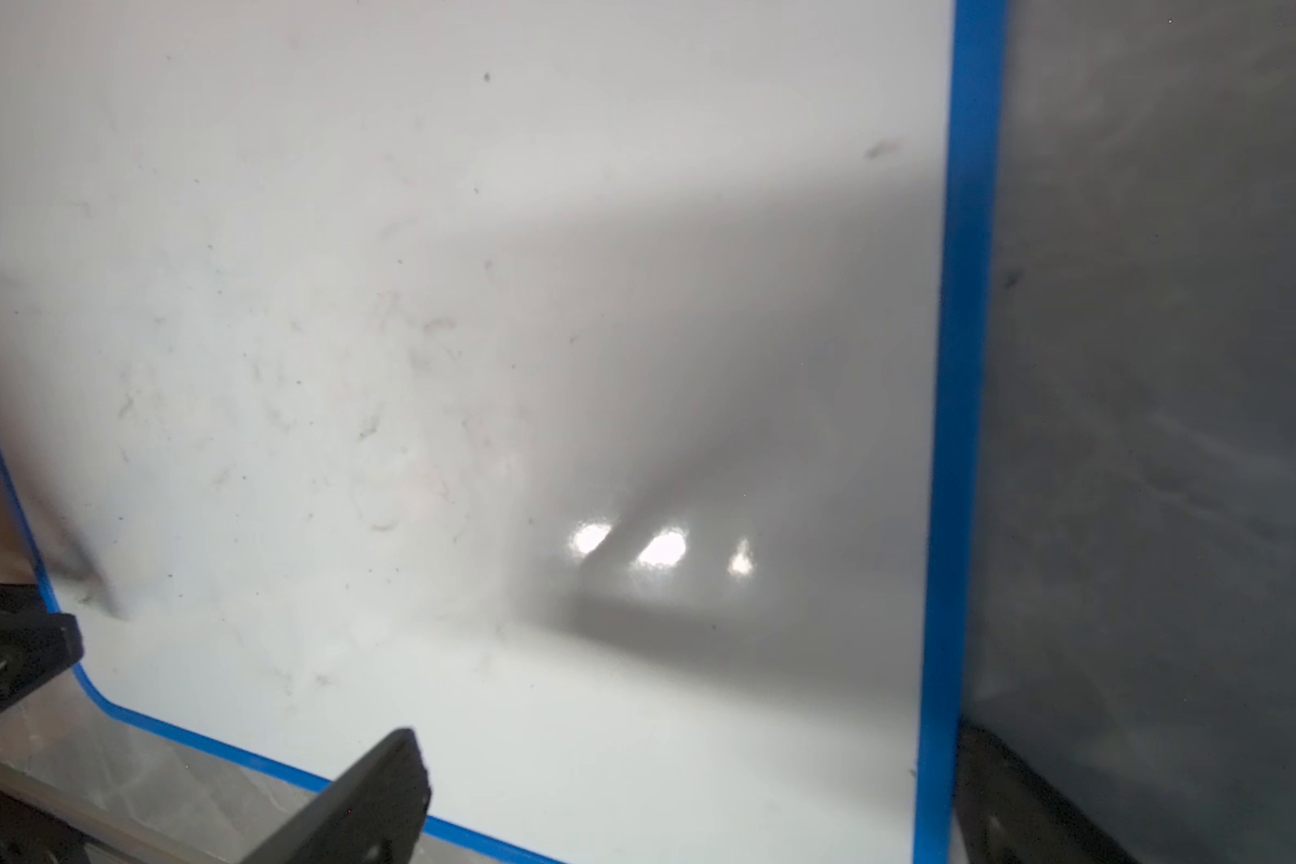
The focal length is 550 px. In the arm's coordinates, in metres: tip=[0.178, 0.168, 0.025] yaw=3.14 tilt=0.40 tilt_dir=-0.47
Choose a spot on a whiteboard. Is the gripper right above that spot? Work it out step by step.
Whiteboard: pixel (441, 285)
Where the gripper would land: (727, 689)
Gap right in the picture ~ -0.060 m
Gap up in the picture ~ 0.074 m
Picture right, in the arm's axes = (cos(yaw), sin(yaw)) = (cos(3.14), sin(3.14)) = (-1.000, 0.002)
Picture up, in the arm's axes = (-sin(yaw), cos(yaw)) = (-0.002, -1.000)
Move = gap right * picture right + gap up * picture up = -0.060 * (-1.000, 0.002) + 0.074 * (-0.002, -1.000) = (0.060, -0.074) m
New position = tip + move = (0.178, 0.168) + (0.060, -0.074) = (0.238, 0.094) m
Length of the move = sqrt(0.060**2 + (-0.074)**2) = 0.095 m
Lined up (within 0.02 m)? 0.095 >= 0.02, so no
